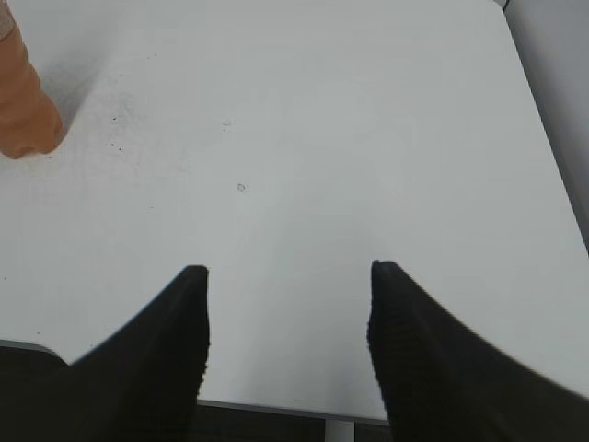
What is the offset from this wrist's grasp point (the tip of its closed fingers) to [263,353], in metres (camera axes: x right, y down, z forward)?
(-0.023, 0.082, 0.207)

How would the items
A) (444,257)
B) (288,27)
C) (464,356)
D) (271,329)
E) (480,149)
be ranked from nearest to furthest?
(464,356) < (271,329) < (444,257) < (480,149) < (288,27)

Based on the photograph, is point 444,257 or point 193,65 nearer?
point 444,257

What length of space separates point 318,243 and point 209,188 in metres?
0.113

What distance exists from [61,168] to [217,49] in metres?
0.229

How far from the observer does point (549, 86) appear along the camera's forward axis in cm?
53.2

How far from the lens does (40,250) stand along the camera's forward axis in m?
0.360

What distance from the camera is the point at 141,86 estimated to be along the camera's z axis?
1.591 ft

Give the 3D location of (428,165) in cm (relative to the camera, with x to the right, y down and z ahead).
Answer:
(13.2, -3.9, 45.3)

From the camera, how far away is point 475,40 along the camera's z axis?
59.2 cm

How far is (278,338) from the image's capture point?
33.5cm

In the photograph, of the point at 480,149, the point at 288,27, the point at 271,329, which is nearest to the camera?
the point at 271,329

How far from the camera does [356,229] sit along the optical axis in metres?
0.399

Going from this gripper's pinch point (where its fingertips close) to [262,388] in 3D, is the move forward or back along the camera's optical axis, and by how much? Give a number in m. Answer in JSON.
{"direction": "forward", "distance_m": 0.193}

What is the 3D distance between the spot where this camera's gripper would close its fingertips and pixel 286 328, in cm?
22.9

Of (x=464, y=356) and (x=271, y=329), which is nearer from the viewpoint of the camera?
(x=464, y=356)

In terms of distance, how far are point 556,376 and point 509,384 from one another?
1.076 ft

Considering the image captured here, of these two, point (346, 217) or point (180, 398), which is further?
point (346, 217)

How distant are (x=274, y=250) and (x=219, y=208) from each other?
64mm

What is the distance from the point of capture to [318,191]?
421mm

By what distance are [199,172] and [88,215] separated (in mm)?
100

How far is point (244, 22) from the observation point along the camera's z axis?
1.875 feet

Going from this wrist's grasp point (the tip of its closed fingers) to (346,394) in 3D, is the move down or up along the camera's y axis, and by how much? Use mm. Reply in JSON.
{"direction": "down", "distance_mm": 107}

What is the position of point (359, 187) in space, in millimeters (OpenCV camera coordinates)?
(60, -16, 428)

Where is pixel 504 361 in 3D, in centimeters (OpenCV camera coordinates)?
(3.4, 2.6, 7.5)

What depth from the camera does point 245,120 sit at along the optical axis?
1.538 feet

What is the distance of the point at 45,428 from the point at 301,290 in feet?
1.007
